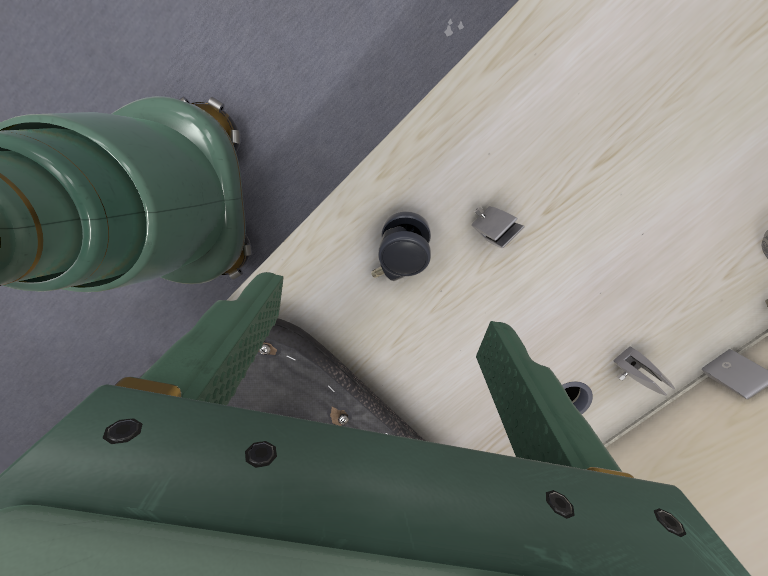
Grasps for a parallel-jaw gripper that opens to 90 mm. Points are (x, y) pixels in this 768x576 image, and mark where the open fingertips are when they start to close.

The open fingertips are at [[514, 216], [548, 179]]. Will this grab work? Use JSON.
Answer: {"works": false, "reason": "finger_hits_object"}

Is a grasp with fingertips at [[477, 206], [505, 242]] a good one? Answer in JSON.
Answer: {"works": true}

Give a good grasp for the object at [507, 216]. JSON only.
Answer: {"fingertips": [[473, 242], [515, 203]]}

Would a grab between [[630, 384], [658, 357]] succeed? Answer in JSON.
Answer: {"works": true}

